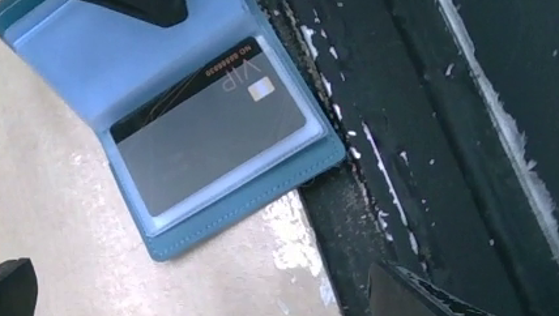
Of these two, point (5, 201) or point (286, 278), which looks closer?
point (286, 278)

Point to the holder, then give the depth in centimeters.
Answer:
(157, 63), 26.7 centimeters

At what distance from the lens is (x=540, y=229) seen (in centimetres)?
23.6

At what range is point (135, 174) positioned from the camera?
26.5cm

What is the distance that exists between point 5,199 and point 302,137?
163 mm

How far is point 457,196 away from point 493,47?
0.065 metres

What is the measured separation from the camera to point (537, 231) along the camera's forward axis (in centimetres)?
23.6

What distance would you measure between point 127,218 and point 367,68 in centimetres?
13.6

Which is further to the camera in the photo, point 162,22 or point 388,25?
point 388,25

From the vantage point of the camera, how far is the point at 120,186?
0.880 ft

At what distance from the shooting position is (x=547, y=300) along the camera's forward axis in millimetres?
232

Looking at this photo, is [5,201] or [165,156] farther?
[5,201]

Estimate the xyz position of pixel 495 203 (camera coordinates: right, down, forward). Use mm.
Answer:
(90, 19, 242)

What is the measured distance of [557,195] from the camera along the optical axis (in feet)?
0.773

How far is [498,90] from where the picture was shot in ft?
0.807

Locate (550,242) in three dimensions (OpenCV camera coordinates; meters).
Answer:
(0.109, 0.034, 0.234)

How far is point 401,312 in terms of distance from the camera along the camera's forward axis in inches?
4.88

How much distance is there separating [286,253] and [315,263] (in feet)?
0.045
